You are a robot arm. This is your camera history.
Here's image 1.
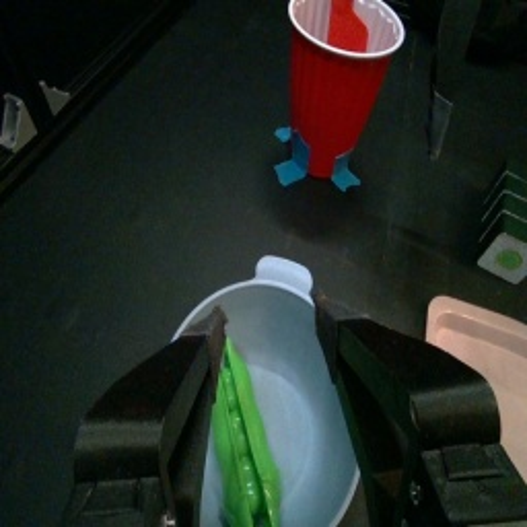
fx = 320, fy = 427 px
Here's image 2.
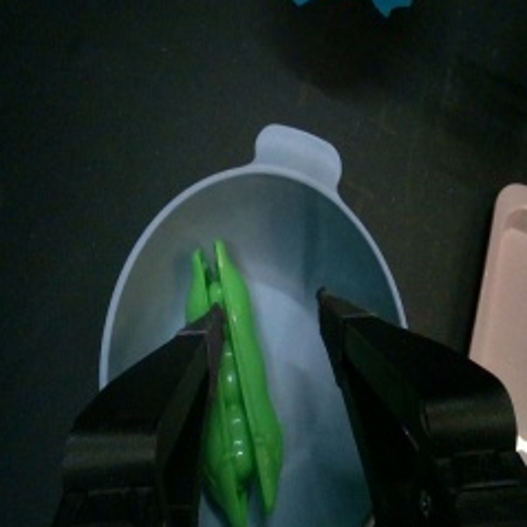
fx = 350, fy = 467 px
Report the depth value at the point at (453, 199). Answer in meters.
The depth is 0.224 m.
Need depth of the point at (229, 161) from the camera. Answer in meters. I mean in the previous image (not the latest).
It's about 0.360 m away.
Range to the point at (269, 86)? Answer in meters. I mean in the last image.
Roughly 0.234 m.
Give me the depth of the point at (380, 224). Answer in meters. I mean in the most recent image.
Approximately 0.217 m.
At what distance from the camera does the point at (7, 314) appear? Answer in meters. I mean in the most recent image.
Maybe 0.194 m.
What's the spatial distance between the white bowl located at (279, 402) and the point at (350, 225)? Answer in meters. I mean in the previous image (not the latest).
Close to 0.159 m.
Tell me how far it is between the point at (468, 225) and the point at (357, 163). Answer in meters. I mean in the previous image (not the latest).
~0.127 m
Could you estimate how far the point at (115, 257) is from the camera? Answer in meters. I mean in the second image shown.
The point at (115, 257) sits about 0.204 m away.
